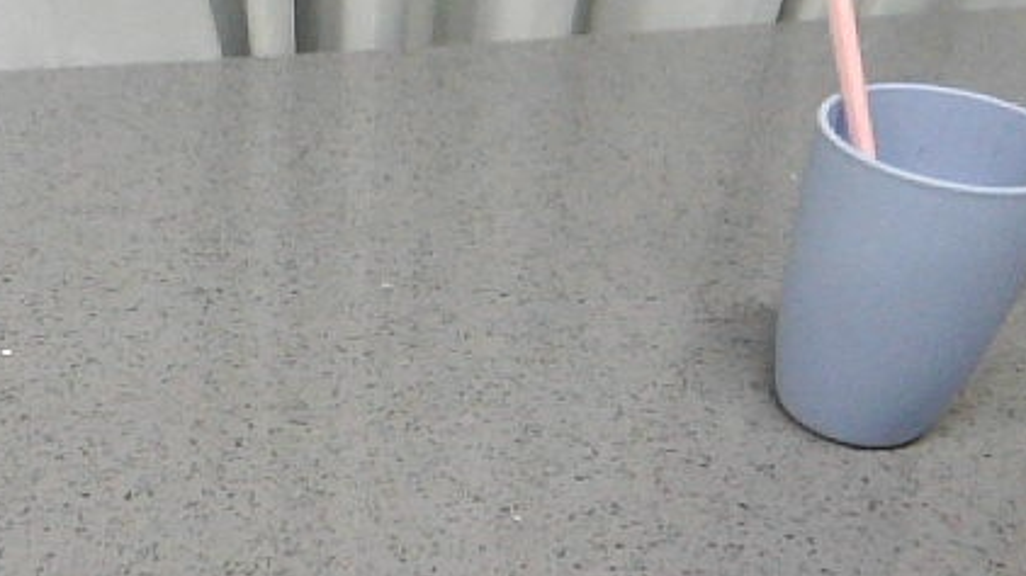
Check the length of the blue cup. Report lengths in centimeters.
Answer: Approximately 11.8 cm
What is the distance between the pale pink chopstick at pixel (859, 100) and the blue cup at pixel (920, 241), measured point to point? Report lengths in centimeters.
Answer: Approximately 5.9 cm
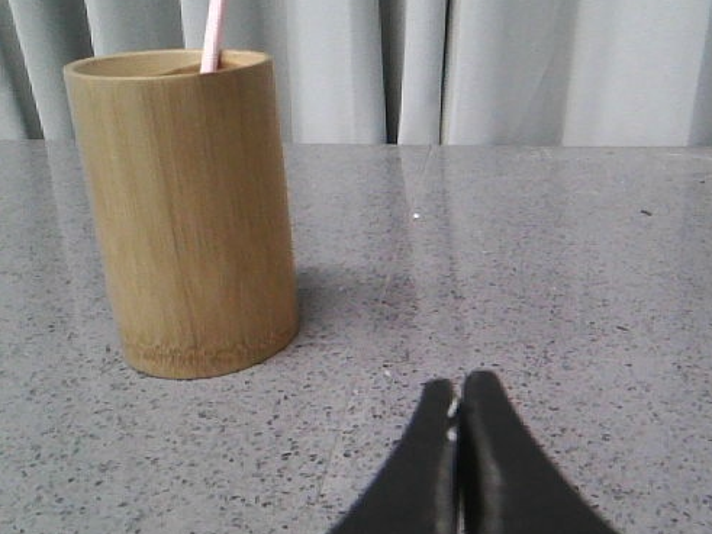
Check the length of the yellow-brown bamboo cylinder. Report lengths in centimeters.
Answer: Approximately 14.9 cm
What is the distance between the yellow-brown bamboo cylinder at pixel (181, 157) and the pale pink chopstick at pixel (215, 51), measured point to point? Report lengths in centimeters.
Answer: Approximately 8.0 cm
